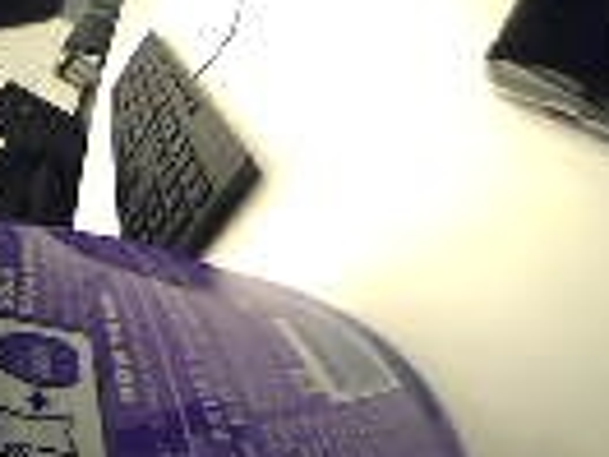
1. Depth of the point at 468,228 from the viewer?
Its depth is about 4.3 inches.
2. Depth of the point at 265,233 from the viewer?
Its depth is about 6.4 inches.
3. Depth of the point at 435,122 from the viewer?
Its depth is about 5.0 inches.
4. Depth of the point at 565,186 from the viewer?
Its depth is about 3.6 inches.
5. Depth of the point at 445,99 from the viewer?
Its depth is about 4.9 inches.
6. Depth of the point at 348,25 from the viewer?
Its depth is about 6.8 inches.
